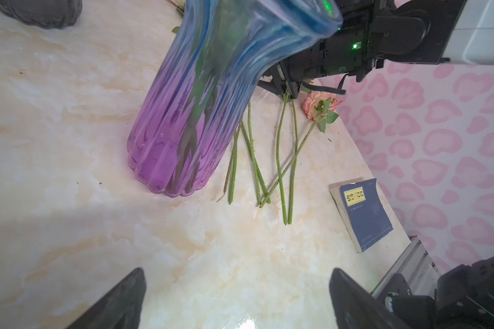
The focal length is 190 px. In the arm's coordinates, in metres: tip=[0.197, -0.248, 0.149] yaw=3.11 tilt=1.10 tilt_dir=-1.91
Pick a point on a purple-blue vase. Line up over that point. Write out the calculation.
Purple-blue vase: at (236, 36)
Where the gripper would land: (164, 290)
Error right in the image ~ -0.027 m, after correcting for the viewing angle (in raw pixels, the point is right of the landing spot)
Error up in the image ~ 0.100 m
Image right, in the arm's axes = (cos(yaw), sin(yaw)) = (cos(3.11), sin(3.11)) = (-1.000, 0.032)
Image up, in the arm's axes = (-sin(yaw), cos(yaw)) = (-0.032, -1.000)
Move = error right * image right + error up * image up = -0.027 * (-1.000, 0.032) + 0.100 * (-0.032, -1.000) = (0.024, -0.101) m
New position = tip + move = (0.197, -0.248) + (0.024, -0.101) = (0.221, -0.349) m
Length of the move = sqrt(0.024**2 + (-0.101)**2) = 0.104 m
Lined up to begin with (within 0.02 m)? 0.104 >= 0.02, so no
